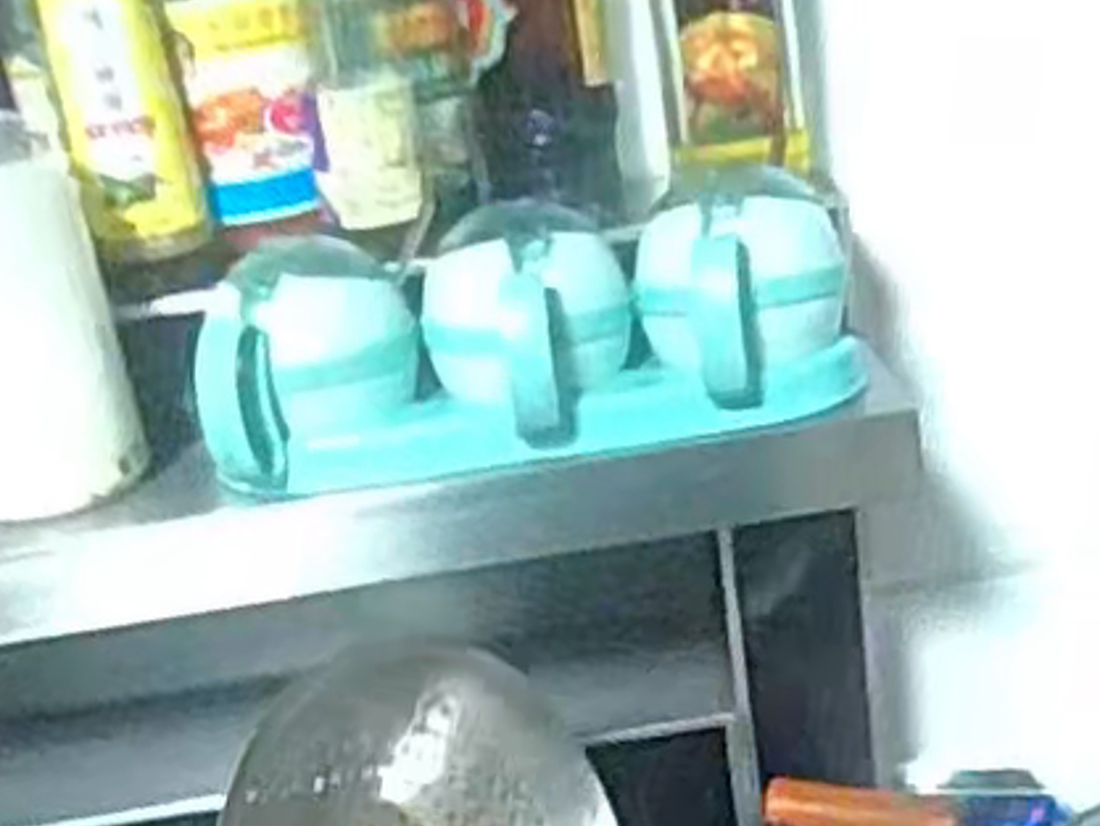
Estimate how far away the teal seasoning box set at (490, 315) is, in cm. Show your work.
Opposite edges: (193, 383), (850, 283)
Physical size ≈ 26.7 cm
Size in the image = sqrt((850 - 193)^2 + (383 - 283)^2) = 665 px
Focal length ≈ 1680 px
Depth = focal length * physical size / size in the image = 1680 * 26.7 / 665 = 67.5 cm
